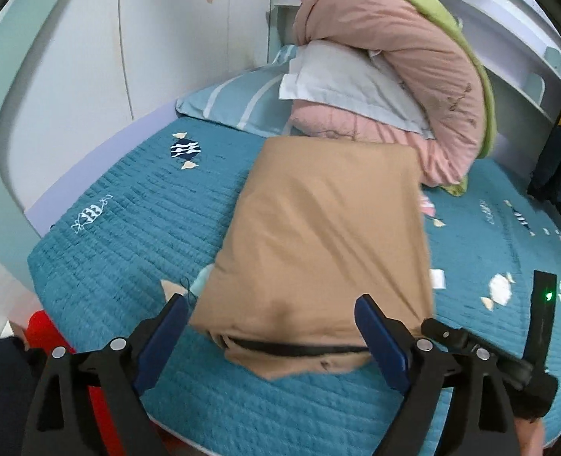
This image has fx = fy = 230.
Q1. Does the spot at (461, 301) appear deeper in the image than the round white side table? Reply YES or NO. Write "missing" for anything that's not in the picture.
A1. missing

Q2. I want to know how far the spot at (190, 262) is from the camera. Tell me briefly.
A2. Close to 11.2 inches.

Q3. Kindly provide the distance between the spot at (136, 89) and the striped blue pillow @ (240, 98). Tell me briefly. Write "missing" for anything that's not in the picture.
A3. 10.1 inches or so.

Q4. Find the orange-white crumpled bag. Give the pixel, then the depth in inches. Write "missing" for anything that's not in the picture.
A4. missing

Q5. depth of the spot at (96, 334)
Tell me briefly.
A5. Estimated at 7.7 inches.

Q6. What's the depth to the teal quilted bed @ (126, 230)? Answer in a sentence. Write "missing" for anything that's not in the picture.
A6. I'd say 11.8 inches.

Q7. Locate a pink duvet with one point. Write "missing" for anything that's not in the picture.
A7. (405, 63)

